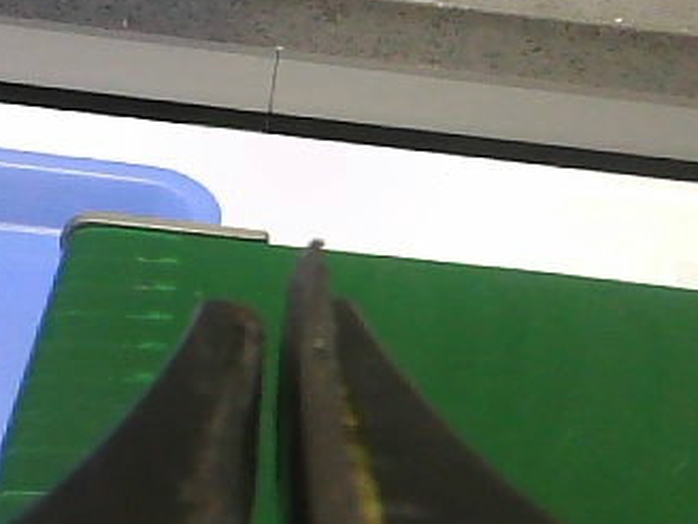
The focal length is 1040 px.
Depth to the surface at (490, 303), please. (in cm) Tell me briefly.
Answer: About 40.6 cm from the camera.
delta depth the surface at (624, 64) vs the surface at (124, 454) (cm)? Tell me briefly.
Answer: 48.1 cm.
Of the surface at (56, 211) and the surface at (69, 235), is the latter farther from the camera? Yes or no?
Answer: No
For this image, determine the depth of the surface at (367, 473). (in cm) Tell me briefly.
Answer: Roughly 8.0 cm.
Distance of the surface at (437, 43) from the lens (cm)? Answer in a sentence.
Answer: The camera is 55.6 cm from the surface at (437, 43).
